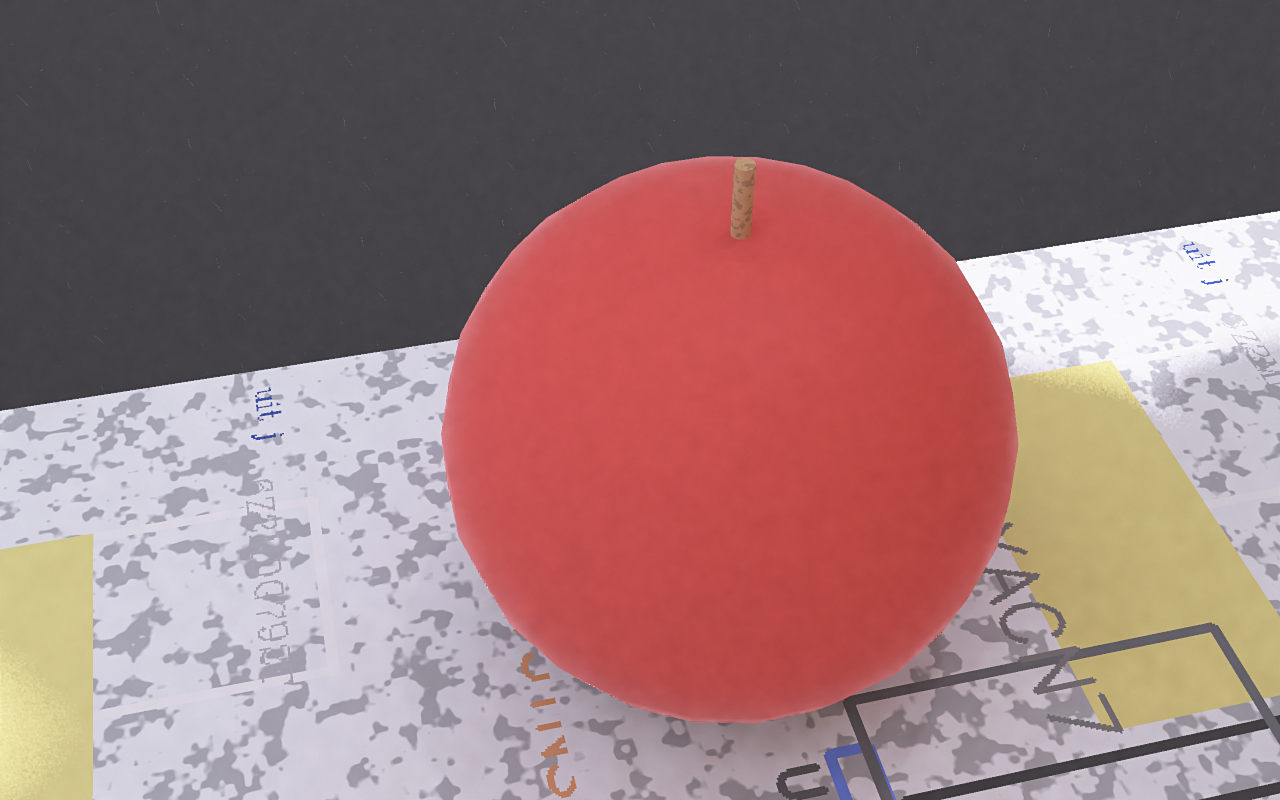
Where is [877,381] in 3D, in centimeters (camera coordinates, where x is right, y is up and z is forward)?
(2.7, 0.2, 18.2)

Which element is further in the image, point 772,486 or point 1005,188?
point 1005,188

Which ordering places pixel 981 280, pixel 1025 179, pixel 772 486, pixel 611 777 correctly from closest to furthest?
pixel 772 486, pixel 611 777, pixel 981 280, pixel 1025 179

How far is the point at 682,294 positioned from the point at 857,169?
562 mm

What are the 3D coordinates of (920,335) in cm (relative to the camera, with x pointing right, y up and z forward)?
(3.3, 0.8, 18.7)

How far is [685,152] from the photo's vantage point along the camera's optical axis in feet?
2.296

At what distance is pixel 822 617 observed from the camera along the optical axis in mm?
185

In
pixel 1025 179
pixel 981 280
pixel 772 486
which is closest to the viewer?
pixel 772 486

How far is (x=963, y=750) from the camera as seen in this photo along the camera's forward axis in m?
0.222

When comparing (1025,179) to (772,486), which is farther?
(1025,179)

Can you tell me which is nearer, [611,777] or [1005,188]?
[611,777]

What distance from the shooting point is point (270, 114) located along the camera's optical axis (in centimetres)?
63.7

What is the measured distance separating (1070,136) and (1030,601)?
54.9cm

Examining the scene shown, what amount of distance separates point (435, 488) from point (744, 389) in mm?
90

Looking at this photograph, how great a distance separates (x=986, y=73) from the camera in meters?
0.709

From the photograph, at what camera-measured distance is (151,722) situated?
0.736 ft

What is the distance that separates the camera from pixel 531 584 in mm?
192

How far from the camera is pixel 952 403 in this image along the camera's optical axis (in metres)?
0.188

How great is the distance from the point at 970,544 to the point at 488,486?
0.194 ft

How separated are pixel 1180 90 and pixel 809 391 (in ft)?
2.060

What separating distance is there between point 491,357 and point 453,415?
12mm

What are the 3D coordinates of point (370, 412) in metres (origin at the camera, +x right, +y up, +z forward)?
(-0.046, -0.002, 0.268)

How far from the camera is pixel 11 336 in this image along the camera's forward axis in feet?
2.239
